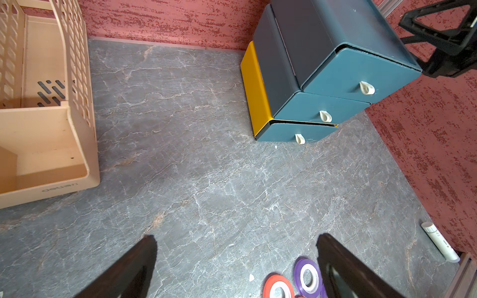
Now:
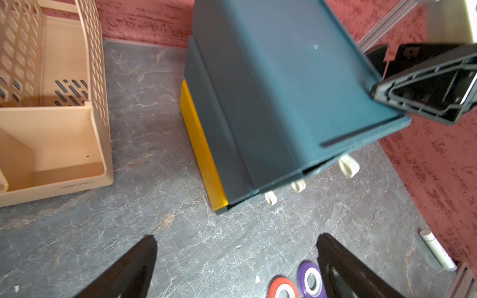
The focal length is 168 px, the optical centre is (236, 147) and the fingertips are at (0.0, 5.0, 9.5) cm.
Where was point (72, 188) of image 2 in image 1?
[56, 191]
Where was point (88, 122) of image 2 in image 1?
[66, 122]
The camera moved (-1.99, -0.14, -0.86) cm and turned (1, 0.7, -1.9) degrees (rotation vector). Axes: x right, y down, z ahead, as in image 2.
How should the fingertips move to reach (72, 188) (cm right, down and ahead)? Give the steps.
Match in image 1: (56, 191)
Lens distortion: small
Corrected for the turn = (56, 191) rotated by (-1, -0.7, 1.9) degrees = (49, 189)
Shift in x = 49 - 72 = -23 px
Pixels from centre = 49 - 236 = -187 px
Depth = (focal length * move right - pixels from centre * move ahead) / shift = (168 * (-1.99) - (-187) * (-0.86)) / (-23) = (-334.32 - 160.82) / (-23) = -495.14 / (-23) = 21.5 cm
Right of the camera: about -21.1 cm
Down from the camera: about 4.9 cm
From the fingertips = (right, down, depth) - fingertips = (-21.1, 4.9, 21.5) - (0.0, 5.0, 9.5) = (-21.1, -0.1, 12.0) cm
Between the fingers? no
